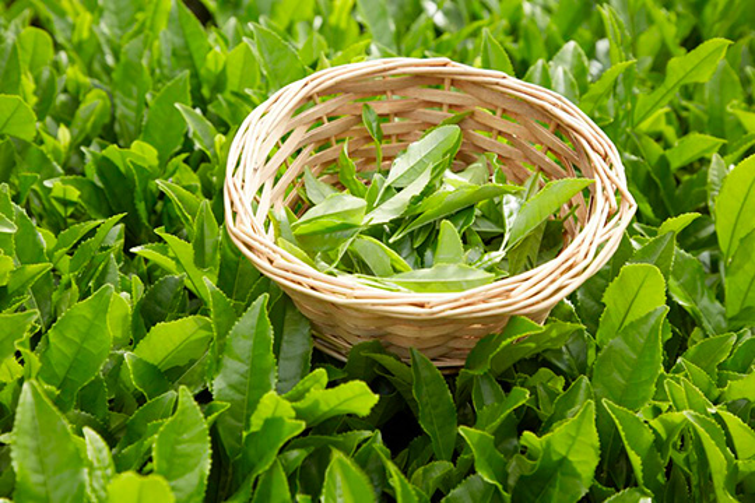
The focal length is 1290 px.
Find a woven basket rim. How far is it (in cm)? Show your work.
Position in the image: (428, 301)
Opposite edges: (224, 186), (629, 220)
Apparent span = √((629 − 224)² + (220 − 186)²) = 406 px
Real span ≈ 20.0 cm
Distance = focal length × real span ÷ apparent span = 1290 × 20.0 ÷ 406 = 63.5 cm
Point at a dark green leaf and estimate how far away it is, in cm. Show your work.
Position in the image: (434, 405)
Opposite edges: (415, 350), (449, 460)
Apparent span = √((449 − 415)² + (460 − 350)²) = 115 px
Real span ≈ 5.7 cm
Distance = focal length × real span ÷ apparent span = 1290 × 5.7 ÷ 115 = 63.9 cm
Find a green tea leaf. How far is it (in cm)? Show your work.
Position in the image: (245, 373)
Opposite edges: (229, 456), (260, 296)
Apparent span = √((260 − 229)² + (456 − 296)²) = 163 px
Real span ≈ 7.6 cm
Distance = focal length × real span ÷ apparent span = 1290 × 7.6 ÷ 163 = 60.1 cm
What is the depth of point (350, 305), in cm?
59.2
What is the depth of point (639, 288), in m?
0.651
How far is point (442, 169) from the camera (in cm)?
73.0
